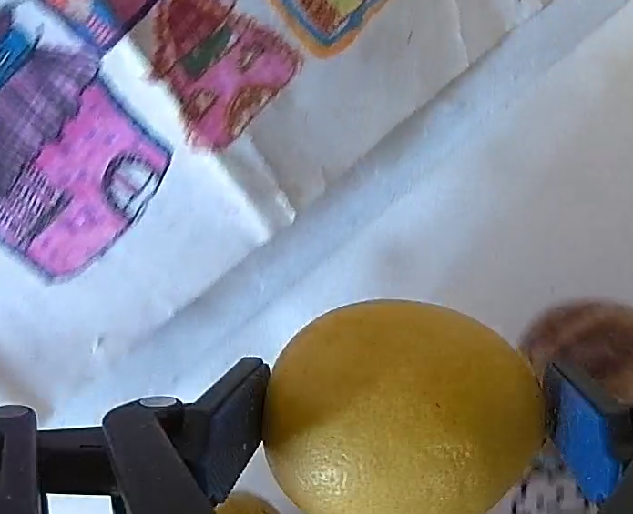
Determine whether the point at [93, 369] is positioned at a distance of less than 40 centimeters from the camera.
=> yes
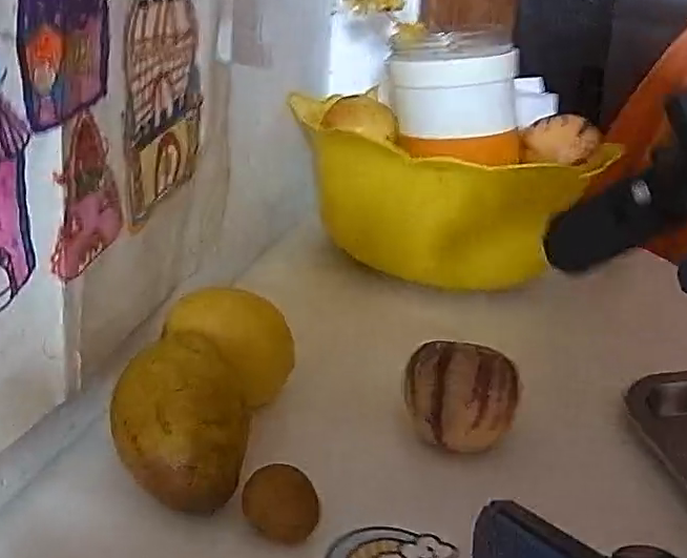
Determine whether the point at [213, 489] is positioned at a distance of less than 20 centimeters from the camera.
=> no
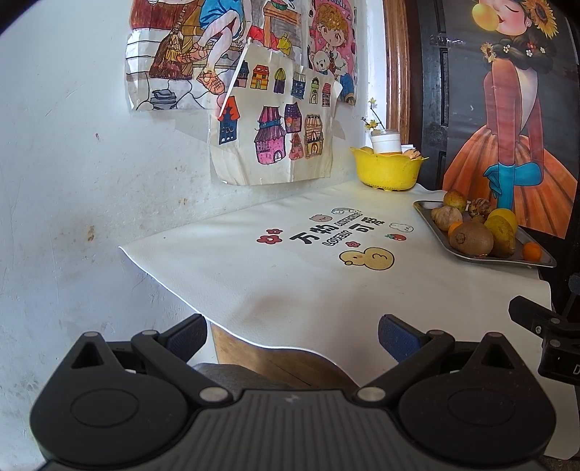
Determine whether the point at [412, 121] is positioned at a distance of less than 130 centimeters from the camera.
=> yes
